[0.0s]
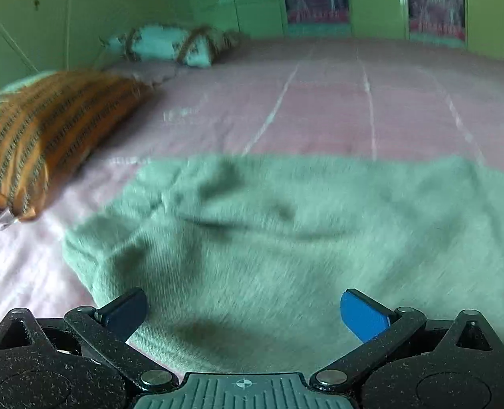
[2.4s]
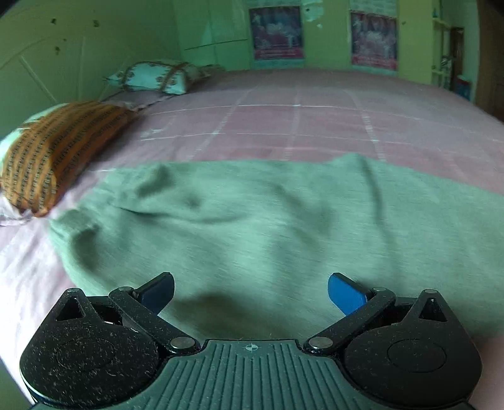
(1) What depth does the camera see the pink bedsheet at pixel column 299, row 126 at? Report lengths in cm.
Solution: approx. 40.1 cm
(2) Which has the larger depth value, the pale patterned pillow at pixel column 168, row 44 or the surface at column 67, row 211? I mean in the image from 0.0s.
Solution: the pale patterned pillow at pixel column 168, row 44
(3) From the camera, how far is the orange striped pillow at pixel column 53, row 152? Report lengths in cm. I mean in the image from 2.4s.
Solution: approx. 32.4 cm
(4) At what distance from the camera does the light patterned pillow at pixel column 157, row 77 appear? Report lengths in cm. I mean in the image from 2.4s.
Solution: approx. 72.1 cm
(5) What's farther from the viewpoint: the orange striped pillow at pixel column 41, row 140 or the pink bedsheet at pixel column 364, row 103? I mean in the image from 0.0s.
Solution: the pink bedsheet
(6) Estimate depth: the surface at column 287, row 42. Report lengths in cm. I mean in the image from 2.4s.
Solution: approx. 135.7 cm
